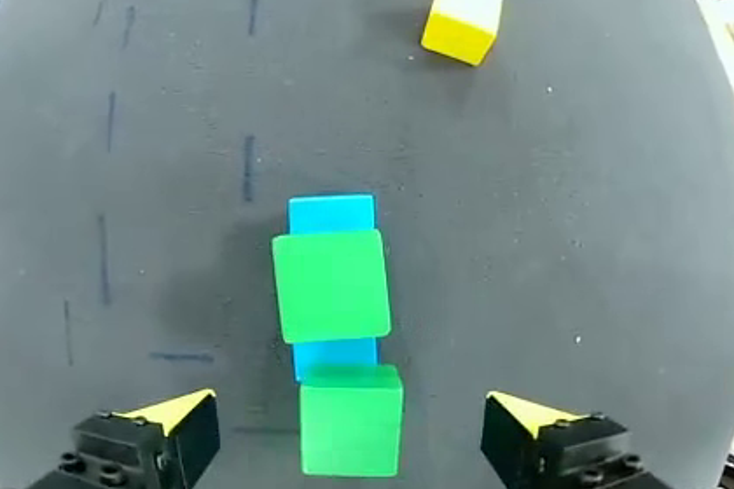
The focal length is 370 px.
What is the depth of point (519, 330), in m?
0.158
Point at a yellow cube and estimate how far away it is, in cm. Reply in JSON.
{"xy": [462, 27], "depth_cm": 13.2}
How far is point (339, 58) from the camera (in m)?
0.159
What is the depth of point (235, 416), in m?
0.160
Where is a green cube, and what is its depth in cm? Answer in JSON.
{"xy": [329, 276], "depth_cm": 10.0}
